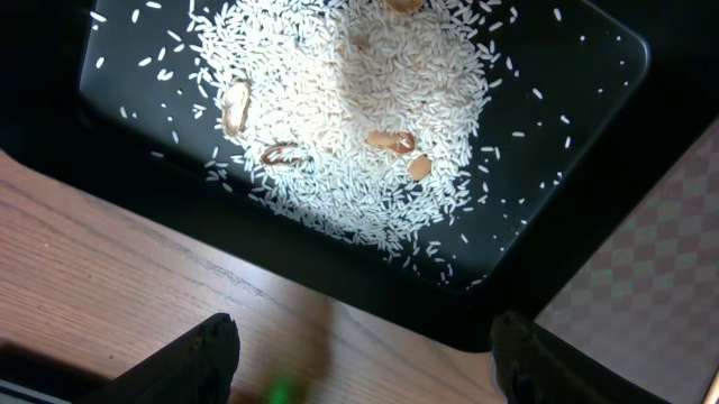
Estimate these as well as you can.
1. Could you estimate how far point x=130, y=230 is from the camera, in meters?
0.218 meters
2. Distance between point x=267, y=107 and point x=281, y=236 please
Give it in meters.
0.069 meters
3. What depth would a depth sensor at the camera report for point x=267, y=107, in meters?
0.184 meters
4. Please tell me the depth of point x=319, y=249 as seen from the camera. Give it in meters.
0.208 meters
